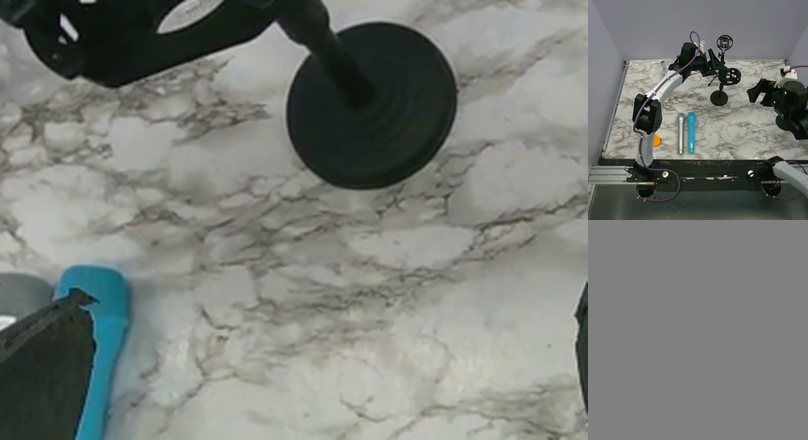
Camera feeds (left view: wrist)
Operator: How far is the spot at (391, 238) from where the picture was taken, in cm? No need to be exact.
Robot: 49
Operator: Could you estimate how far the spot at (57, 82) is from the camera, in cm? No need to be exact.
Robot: 63
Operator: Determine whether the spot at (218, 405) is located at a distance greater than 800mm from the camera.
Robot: no
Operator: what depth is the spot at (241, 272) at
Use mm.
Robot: 525
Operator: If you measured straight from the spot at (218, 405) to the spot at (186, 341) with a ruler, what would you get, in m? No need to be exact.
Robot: 0.05
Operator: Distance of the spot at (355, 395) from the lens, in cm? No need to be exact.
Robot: 47
